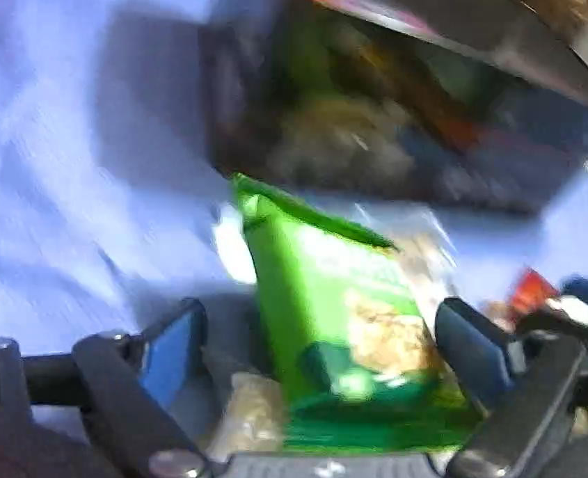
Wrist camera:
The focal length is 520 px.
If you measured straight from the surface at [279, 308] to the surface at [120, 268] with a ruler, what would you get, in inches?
2.0
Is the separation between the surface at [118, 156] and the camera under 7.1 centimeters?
no
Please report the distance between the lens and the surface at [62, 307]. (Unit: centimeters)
12.8
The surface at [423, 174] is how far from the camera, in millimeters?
197
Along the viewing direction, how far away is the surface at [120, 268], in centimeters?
14.3
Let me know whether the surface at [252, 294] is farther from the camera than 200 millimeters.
no
